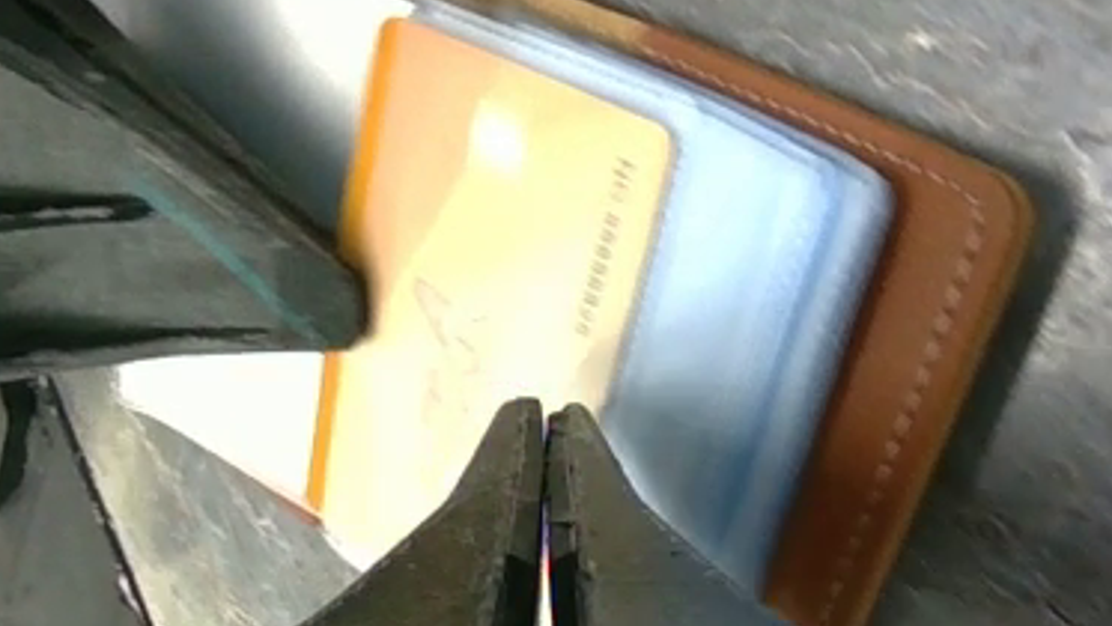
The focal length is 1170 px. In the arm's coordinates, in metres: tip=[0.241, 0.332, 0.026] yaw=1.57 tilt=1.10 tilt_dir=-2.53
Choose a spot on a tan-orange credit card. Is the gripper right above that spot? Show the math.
Tan-orange credit card: pixel (508, 189)
Spot straight below the gripper: (628, 413)
Error right in the image ≈ -0.011 m
Error up in the image ≈ 0.031 m
Image right, in the arm's axes = (cos(yaw), sin(yaw)) = (cos(1.57), sin(1.57)) = (0.001, 1.000)
Image up, in the arm's axes = (-sin(yaw), cos(yaw)) = (-1.000, 0.001)
Move = error right × image right + error up × image up = -0.011 × (0.001, 1.000) + 0.031 × (-1.000, 0.001) = (-0.031, -0.011) m
New position = tip + move = (0.241, 0.332) + (-0.031, -0.011) = (0.210, 0.321) m
Length of the move = √((-0.031)² + (-0.011)²) = 0.033 m
Lined up (within 0.02 m)? 0.033 ≥ 0.02, so no
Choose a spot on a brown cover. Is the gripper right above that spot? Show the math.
Brown cover: pixel (964, 219)
Spot straight below the gripper: (628, 413)
Error right in the image ≈ 0.053 m
Error up in the image ≈ 0.027 m
Image right, in the arm's axes = (cos(yaw), sin(yaw)) = (cos(1.57), sin(1.57)) = (0.001, 1.000)
Image up, in the arm's axes = (-sin(yaw), cos(yaw)) = (-1.000, 0.001)
Move = error right × image right + error up × image up = 0.053 × (0.001, 1.000) + 0.027 × (-1.000, 0.001) = (-0.027, 0.053) m
New position = tip + move = (0.241, 0.332) + (-0.027, 0.053) = (0.214, 0.385) m
Length of the move = √((-0.027)² + 0.053²) = 0.059 m
Lined up (within 0.02 m)? 0.059 ≥ 0.02, so no
